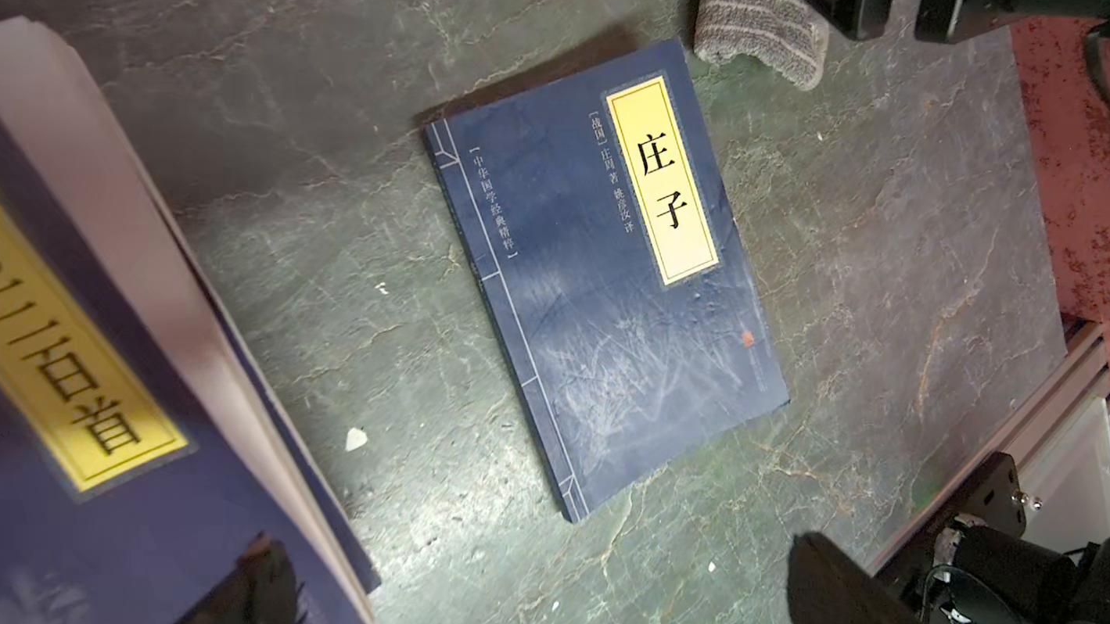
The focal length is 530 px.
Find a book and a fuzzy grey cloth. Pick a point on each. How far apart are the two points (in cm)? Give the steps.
Book: at (576, 168), depth ~ 25.5 cm
Fuzzy grey cloth: at (754, 19), depth ~ 27.9 cm
Gap in the image plane ~ 12.4 cm
Depth gap = 27.9 - 25.5 = 2.4 cm
Straight-line distance = sqrt(gap in the image plane**2 + depth gap**2) = sqrt(12.4**2 + 2.4**2) = 12.6 cm
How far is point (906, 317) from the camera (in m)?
0.387
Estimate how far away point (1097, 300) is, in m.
0.519
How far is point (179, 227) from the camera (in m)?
0.192
